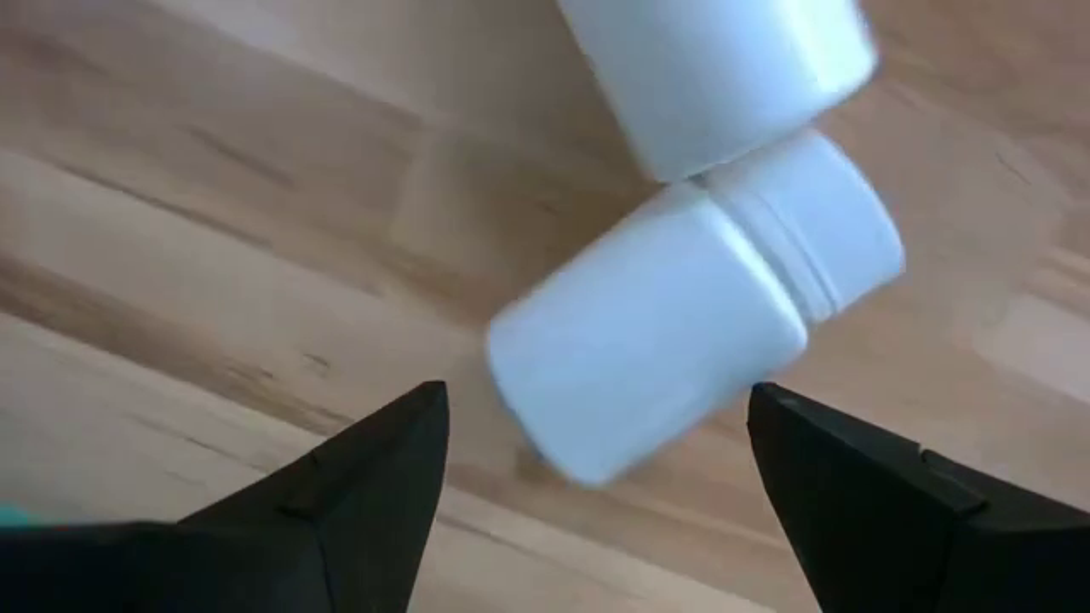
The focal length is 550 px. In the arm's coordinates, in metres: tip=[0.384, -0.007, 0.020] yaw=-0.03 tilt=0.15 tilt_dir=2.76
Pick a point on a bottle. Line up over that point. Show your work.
Bottle: at (671, 315)
Going straight down, the gripper lands at: (608, 401)
Error right in the picture ≈ 0.010 m
Error up in the picture ≈ 0.021 m
Picture right, in the arm's axes = (cos(yaw), sin(yaw)) = (cos(-0.03), sin(-0.03)) = (1.000, -0.030)
Picture up, in the arm's axes = (-sin(yaw), cos(yaw)) = (0.030, 1.000)
Move = error right × picture right + error up × picture up = 0.010 × (1.000, -0.030) + 0.021 × (0.030, 1.000) = (0.011, 0.021) m
Target = tip + move = (0.384, -0.007) + (0.011, 0.021) = (0.395, 0.014) m
Distance to move = √(0.011² + 0.021²) = 0.024 m
Lined up before moving (within 0.02 m)? 0.024 ≥ 0.02, so no
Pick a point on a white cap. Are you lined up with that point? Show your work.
White cap: at (796, 194)
Going straight down, the gripper lands at: (608, 401)
Error right in the picture ≈ 0.029 m
Error up in the picture ≈ 0.042 m
Picture right, in the arm's axes = (cos(yaw), sin(yaw)) = (cos(-0.03), sin(-0.03)) = (1.000, -0.030)
Picture up, in the arm's axes = (-sin(yaw), cos(yaw)) = (0.030, 1.000)
Move = error right × picture right + error up × picture up = 0.029 × (1.000, -0.030) + 0.042 × (0.030, 1.000) = (0.030, 0.041) m
Target = tip + move = (0.384, -0.007) + (0.030, 0.041) = (0.414, 0.034) m
Distance to move = √(0.030² + 0.041²) = 0.051 m
Lined up (within 0.02 m)? 0.051 ≥ 0.02, so no
